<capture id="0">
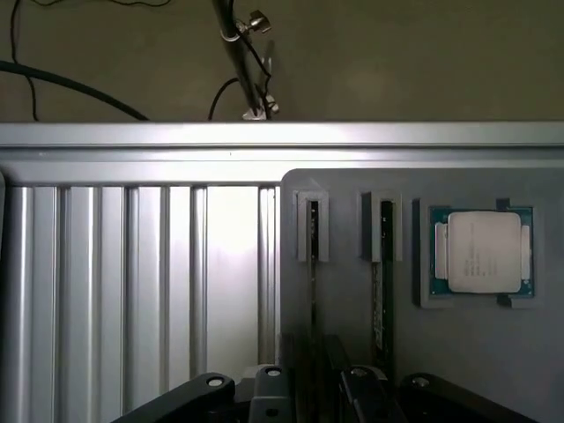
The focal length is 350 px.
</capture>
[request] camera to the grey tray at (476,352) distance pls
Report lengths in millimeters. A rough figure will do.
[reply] 190
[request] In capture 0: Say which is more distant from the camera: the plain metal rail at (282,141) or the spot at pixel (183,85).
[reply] spot at pixel (183,85)
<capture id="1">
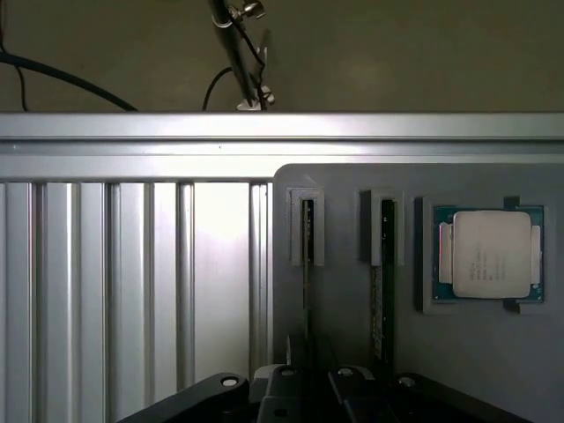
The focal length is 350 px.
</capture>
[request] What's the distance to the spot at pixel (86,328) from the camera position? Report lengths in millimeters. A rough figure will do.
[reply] 188
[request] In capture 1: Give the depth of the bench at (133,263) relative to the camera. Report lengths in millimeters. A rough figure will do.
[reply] 189
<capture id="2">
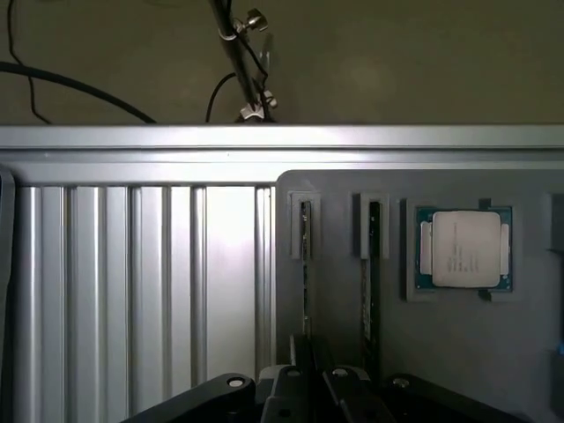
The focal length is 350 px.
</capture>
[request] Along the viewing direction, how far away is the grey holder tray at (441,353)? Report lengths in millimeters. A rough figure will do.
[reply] 204
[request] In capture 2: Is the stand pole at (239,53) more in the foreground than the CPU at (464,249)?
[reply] no
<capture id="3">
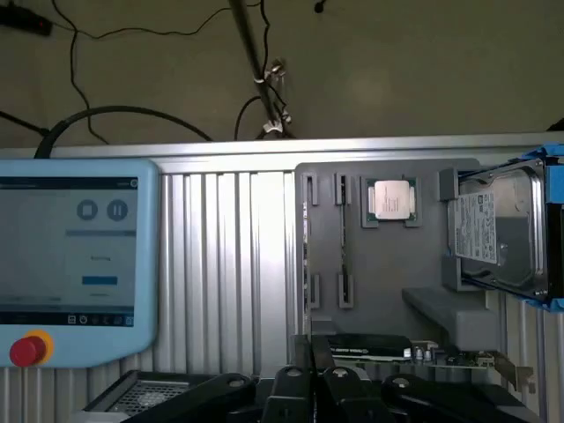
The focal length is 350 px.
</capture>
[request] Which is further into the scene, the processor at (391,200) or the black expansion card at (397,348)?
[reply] processor
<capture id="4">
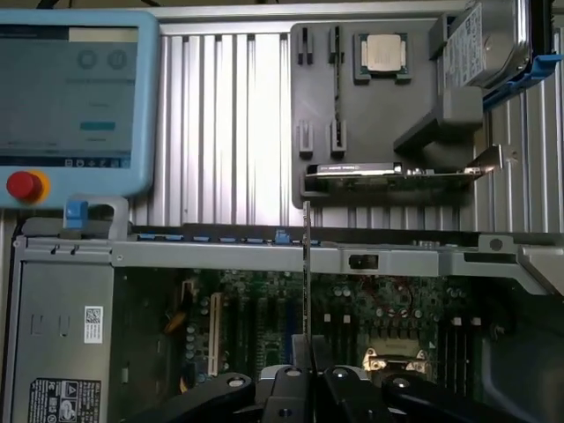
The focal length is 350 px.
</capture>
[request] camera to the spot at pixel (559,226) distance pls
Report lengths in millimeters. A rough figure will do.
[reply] 395
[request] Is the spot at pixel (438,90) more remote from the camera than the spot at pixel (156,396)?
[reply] yes
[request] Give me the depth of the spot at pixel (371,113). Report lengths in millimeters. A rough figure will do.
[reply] 401
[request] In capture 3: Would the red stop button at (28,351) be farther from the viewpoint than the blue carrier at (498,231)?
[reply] yes
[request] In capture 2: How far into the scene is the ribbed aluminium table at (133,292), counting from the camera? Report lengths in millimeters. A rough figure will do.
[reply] 215
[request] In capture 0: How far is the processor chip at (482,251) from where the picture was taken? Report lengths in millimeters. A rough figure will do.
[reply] 178
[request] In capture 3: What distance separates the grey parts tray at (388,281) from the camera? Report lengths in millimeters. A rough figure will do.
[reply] 388
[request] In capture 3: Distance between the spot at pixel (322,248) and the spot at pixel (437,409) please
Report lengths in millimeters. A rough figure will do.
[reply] 303
